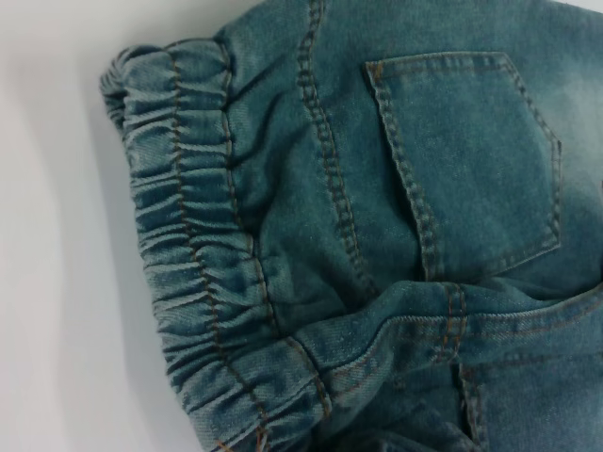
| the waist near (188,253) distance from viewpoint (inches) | 8.0 |
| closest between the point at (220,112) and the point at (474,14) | point at (220,112) |
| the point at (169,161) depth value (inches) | 8.0 |
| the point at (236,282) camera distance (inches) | 8.2 |
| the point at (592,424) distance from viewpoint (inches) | 11.8 |
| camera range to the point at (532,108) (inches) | 13.1 |
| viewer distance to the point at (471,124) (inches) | 11.9 |
